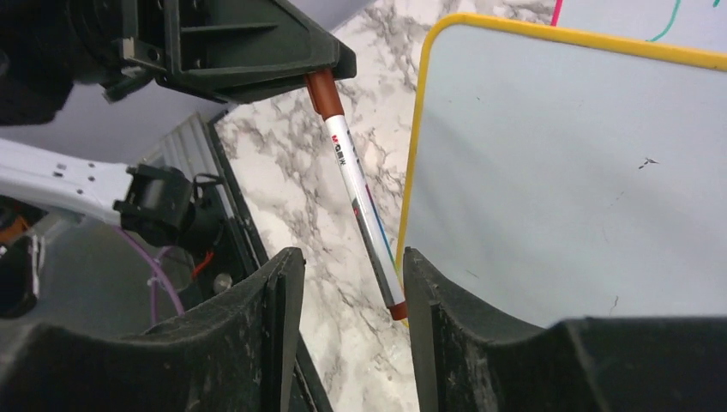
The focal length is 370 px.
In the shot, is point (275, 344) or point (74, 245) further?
point (74, 245)

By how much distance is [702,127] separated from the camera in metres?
0.159

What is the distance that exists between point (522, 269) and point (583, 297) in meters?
0.039

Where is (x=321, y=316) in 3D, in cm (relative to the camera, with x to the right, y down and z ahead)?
(-5.3, 12.7, 43.8)

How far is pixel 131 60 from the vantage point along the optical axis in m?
0.171

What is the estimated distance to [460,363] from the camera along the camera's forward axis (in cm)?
6.1

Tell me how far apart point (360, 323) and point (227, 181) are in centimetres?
33.4

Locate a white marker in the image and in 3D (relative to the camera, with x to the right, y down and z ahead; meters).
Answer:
(356, 190), at (-0.004, -0.008, 0.171)

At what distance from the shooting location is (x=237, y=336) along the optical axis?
0.073 meters

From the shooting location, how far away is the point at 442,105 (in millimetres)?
240

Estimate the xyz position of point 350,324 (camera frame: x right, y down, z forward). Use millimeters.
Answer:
(-18, 131, 420)

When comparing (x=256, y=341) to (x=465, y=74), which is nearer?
(x=256, y=341)

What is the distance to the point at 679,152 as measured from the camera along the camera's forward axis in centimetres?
16.8

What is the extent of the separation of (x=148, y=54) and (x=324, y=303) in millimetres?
330

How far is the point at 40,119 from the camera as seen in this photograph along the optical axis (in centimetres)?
26.2

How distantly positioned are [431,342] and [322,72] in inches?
5.38

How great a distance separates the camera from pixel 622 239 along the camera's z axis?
7.88 inches

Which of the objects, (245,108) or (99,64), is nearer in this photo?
(99,64)
